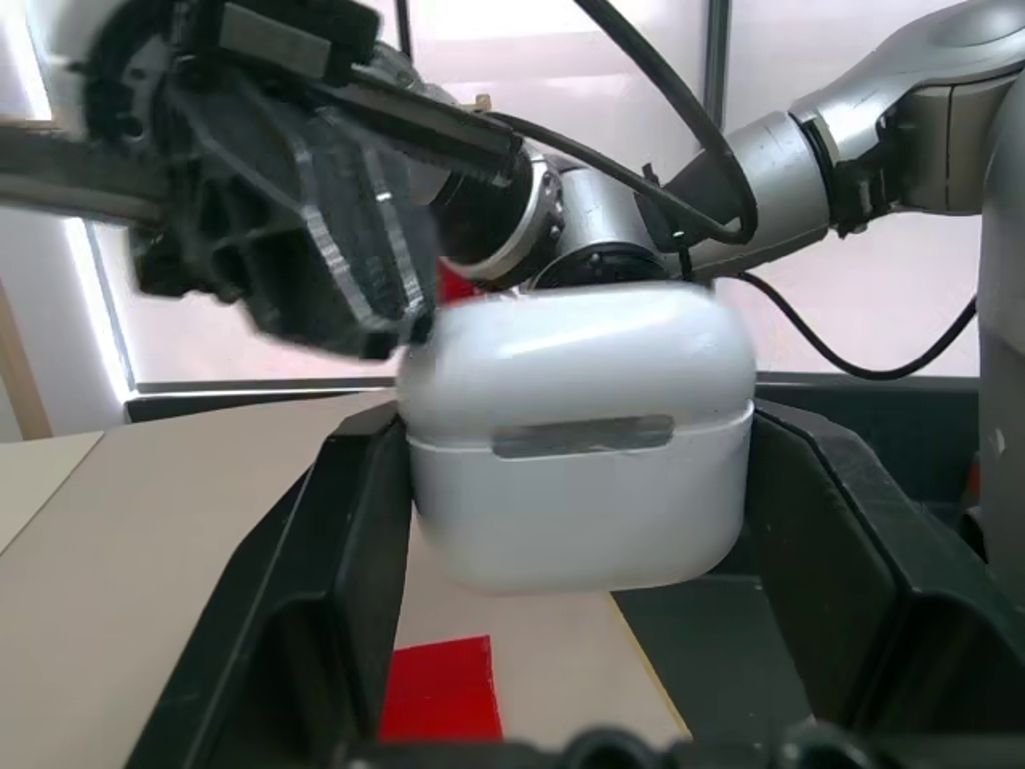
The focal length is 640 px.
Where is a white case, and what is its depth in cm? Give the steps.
Location: (578, 420)
Edge pixels: (412, 455), (750, 426)
Size in the image = √((750 - 412)² + (455 - 426)²) = 339 px
True size ≈ 4.6 cm
Distance = focal length · true size / size in the image = 640 · 4.6 / 339 = 8.7 cm
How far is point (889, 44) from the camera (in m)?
0.282
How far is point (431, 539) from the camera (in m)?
0.092
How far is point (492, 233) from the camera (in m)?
0.265
